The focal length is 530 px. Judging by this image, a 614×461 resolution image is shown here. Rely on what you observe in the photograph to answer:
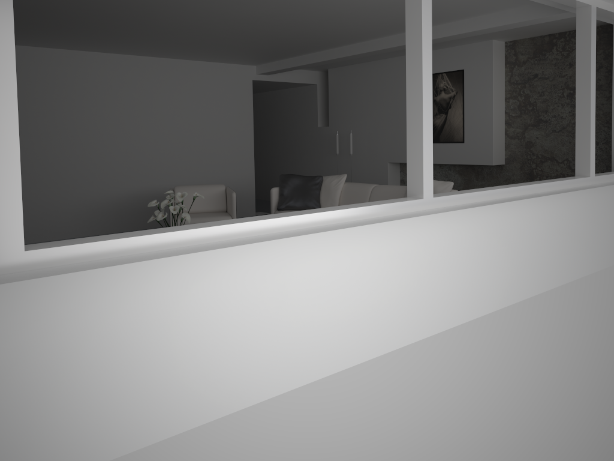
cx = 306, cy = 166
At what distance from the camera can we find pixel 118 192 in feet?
24.4

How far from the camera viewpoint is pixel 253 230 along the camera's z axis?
82.6 inches

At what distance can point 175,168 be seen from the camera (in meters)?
7.96

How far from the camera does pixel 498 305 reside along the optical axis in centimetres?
381

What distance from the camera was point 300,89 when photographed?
32.9ft

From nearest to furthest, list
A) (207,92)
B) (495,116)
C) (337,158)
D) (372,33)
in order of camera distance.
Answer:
(372,33)
(495,116)
(207,92)
(337,158)

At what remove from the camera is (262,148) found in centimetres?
1113

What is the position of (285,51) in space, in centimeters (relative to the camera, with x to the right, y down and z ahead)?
(-31, -163, 747)

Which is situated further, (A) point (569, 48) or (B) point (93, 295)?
(A) point (569, 48)

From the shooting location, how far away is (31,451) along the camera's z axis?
1.91 metres

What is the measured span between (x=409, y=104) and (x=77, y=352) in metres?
1.93

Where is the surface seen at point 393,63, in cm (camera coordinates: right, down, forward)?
(134, -160, 819)

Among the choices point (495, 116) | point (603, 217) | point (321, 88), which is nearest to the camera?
point (603, 217)

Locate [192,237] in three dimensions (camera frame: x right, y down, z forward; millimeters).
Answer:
(-419, 258, 1936)

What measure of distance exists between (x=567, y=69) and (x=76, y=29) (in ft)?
18.7

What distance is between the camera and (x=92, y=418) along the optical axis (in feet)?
6.68

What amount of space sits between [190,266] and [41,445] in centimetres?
83

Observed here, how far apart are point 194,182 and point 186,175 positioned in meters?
0.18

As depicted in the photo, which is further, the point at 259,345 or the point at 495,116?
the point at 495,116

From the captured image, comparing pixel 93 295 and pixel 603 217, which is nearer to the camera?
pixel 93 295

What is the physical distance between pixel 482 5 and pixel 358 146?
162 inches

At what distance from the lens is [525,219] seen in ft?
13.2

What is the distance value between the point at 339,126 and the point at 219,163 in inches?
87.5
